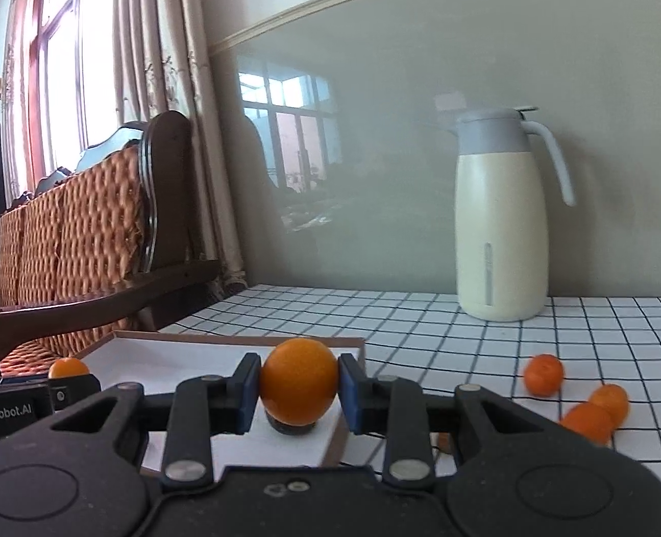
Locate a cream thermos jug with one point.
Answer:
(503, 217)

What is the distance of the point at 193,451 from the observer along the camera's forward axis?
61mm

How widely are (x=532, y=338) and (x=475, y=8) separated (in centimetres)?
50.9

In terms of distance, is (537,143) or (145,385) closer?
(145,385)

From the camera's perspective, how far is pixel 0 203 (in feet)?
5.041

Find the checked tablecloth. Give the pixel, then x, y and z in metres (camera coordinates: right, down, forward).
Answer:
(615, 334), at (0.348, 0.078, 0.362)

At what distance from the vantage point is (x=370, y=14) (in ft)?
1.871

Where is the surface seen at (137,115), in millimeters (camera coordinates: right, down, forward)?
(-469, -383, 799)

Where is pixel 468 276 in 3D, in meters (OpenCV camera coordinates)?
(0.182, 0.010, 0.479)

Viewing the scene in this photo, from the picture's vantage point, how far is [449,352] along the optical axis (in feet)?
1.346

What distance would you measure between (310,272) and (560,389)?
54.2cm

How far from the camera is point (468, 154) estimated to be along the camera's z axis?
0.452 metres

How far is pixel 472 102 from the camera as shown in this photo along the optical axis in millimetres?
535

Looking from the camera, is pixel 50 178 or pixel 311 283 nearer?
pixel 311 283

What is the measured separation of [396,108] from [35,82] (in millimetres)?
2068

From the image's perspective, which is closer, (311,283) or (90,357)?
(90,357)

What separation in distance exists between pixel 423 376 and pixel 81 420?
0.347 m

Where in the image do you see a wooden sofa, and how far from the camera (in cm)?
[69,242], 87.2 cm

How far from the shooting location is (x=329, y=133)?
2.206 ft

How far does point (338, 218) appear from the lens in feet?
2.310
